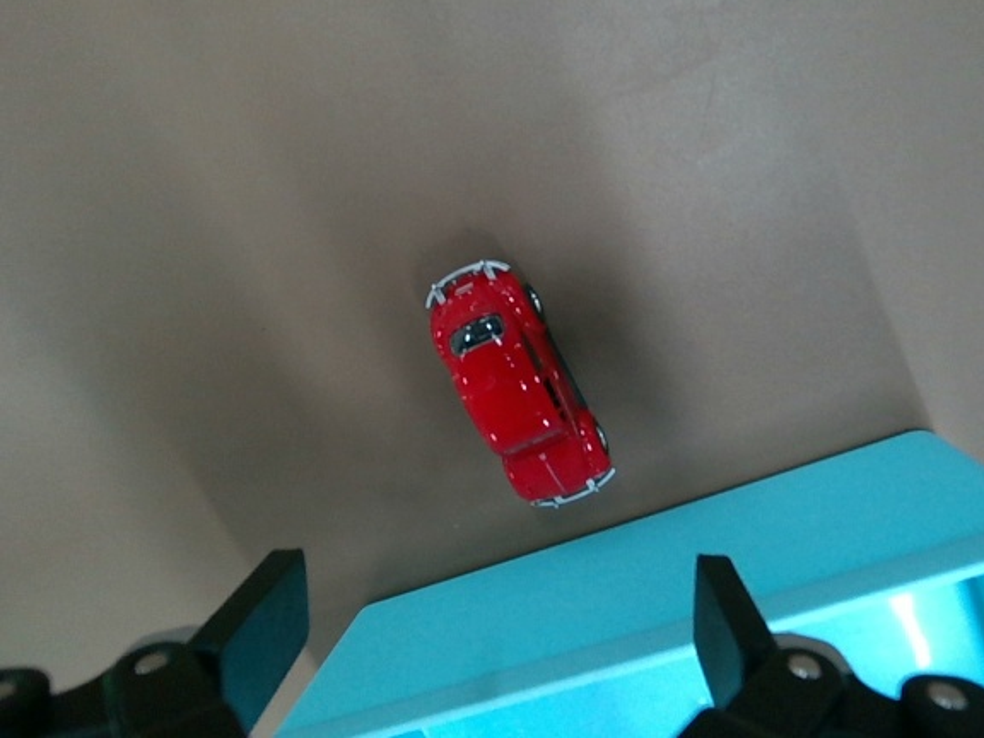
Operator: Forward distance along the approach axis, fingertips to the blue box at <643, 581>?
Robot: approx. 92 mm
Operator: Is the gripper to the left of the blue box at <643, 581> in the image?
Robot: yep
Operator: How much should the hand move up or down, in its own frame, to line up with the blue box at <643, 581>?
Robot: down 51 mm
